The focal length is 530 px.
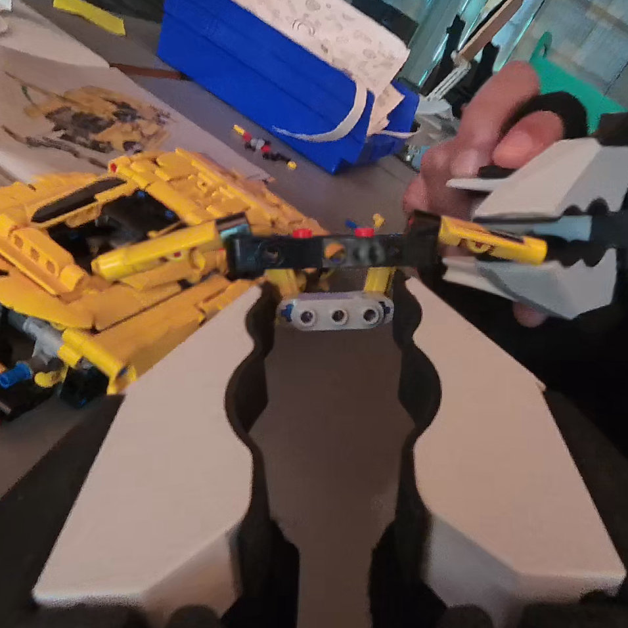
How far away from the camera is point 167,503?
0.074 metres

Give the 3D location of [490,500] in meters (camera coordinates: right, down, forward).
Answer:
(0.025, 0.026, 0.072)

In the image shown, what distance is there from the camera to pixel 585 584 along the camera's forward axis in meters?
0.061

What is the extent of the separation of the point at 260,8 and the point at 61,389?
61.3 centimetres

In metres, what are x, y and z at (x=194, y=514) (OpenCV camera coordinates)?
(-0.016, 0.027, 0.072)

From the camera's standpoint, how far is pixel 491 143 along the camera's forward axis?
0.213m

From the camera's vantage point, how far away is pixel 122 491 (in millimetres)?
76

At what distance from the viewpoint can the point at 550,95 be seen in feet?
0.696

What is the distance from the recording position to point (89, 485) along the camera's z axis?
0.077 metres

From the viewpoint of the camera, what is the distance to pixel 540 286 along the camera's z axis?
178 millimetres

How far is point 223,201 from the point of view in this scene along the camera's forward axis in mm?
274

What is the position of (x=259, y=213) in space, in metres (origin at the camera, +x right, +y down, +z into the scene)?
(-0.028, -0.053, 0.284)

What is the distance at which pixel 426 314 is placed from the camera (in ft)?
0.379
